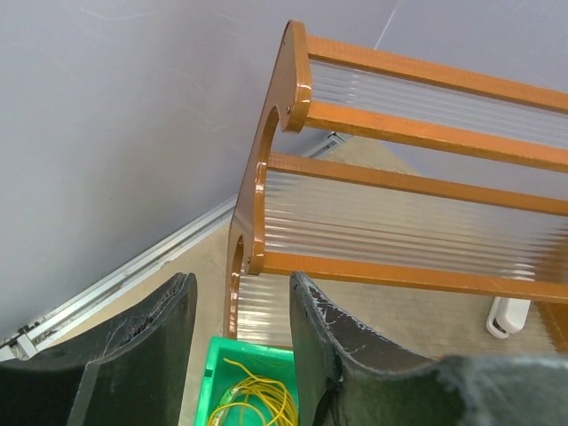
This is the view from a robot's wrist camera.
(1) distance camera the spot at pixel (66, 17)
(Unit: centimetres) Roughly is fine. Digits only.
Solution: 25
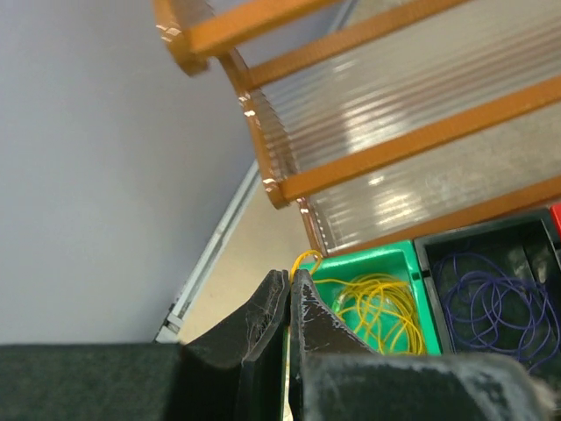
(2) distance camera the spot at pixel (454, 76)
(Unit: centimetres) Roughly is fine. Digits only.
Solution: 46
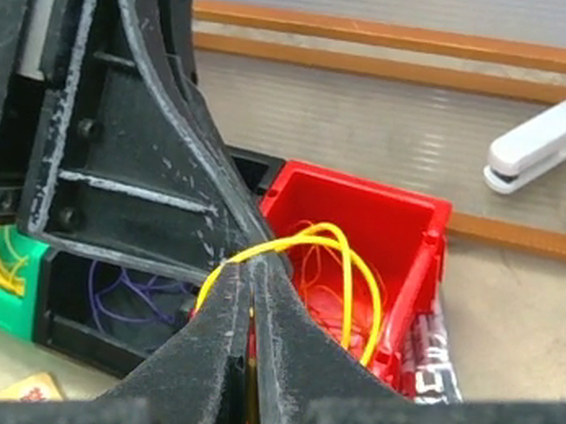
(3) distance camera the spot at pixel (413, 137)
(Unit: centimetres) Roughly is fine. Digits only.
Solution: 64
